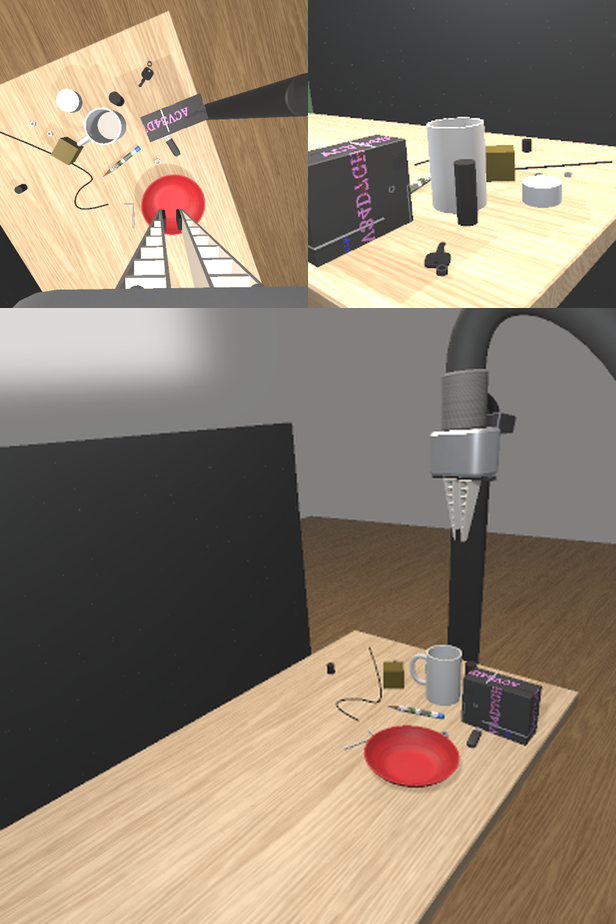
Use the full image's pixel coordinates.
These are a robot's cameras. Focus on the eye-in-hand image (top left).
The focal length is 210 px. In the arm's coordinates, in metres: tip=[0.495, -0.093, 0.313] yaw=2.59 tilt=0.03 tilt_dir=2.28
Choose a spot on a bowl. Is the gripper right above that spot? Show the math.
Bowl: pixel (172, 199)
Where the gripper would land: (154, 151)
Error right in the picture ≈ 0.043 m
Error up in the picture ≈ -0.116 m
Picture right, in the arm's axes = (cos(yaw), sin(yaw)) = (cos(2.59), sin(2.59)) = (-0.852, 0.524)
Picture up, in the arm's axes = (-sin(yaw), cos(yaw)) = (-0.524, -0.852)
Move = error right × picture right + error up × picture up = 0.043 × (-0.852, 0.524) + (-0.116) × (-0.524, -0.852) = (0.024, 0.121) m
Goal = tip + move = (0.495, -0.093) + (0.024, 0.121) = (0.519, 0.028) m
Length of the move = √(0.024² + 0.121²) = 0.123 m
Lined up (within 0.02 m)? 0.123 ≥ 0.02, so no
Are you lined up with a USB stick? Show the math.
USB stick: pixel (172, 146)
Where the gripper would land: (154, 151)
Error right in the picture ≈ 0.040 m
Error up in the picture ≈ 0.013 m
Picture right, in the arm's axes = (cos(yaw), sin(yaw)) = (cos(2.59), sin(2.59)) = (-0.852, 0.524)
Picture up, in the arm's axes = (-sin(yaw), cos(yaw)) = (-0.524, -0.852)
Move = error right × picture right + error up × picture up = 0.040 × (-0.852, 0.524) + 0.013 × (-0.524, -0.852) = (-0.041, 0.010) m
Goal = tip + move = (0.495, -0.093) + (-0.041, 0.010) = (0.454, -0.083) m
Length of the move = √((-0.041)² + 0.010²) = 0.042 m
Lined up (within 0.02 m)? 0.042 ≥ 0.02, so no
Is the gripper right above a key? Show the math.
Key: pixel (146, 75)
Where the gripper would land: (154, 151)
Error right in the picture ≈ -0.018 m
Error up in the picture ≈ 0.164 m
Picture right, in the arm's axes = (cos(yaw), sin(yaw)) = (cos(2.59), sin(2.59)) = (-0.852, 0.524)
Picture up, in the arm's axes = (-sin(yaw), cos(yaw)) = (-0.524, -0.852)
Move = error right × picture right + error up × picture up = -0.018 × (-0.852, 0.524) + 0.164 × (-0.524, -0.852) = (-0.071, -0.149) m
Goal = tip + move = (0.495, -0.093) + (-0.071, -0.149) = (0.424, -0.242) m
Length of the move = √((-0.071)² + (-0.149)²) = 0.165 m
Lined up (within 0.02 m)? 0.165 ≥ 0.02, so no
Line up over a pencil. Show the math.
Pencil: pixel (123, 160)
Where the gripper would land: (154, 151)
Error right in the picture ≈ -0.072 m
Error up in the picture ≈ -0.018 m
Picture right, in the arm's axes = (cos(yaw), sin(yaw)) = (cos(2.59), sin(2.59)) = (-0.852, 0.524)
Picture up, in the arm's axes = (-sin(yaw), cos(yaw)) = (-0.524, -0.852)
Move = error right × picture right + error up × picture up = -0.072 × (-0.852, 0.524) + (-0.018) × (-0.524, -0.852) = (0.071, -0.022) m
Goal = tip + move = (0.495, -0.093) + (0.071, -0.022) = (0.566, -0.115) m
Length of the move = √(0.071² + (-0.022)²) = 0.074 m
Lined up before moving (within 0.02 m)? 0.074 ≥ 0.02, so no
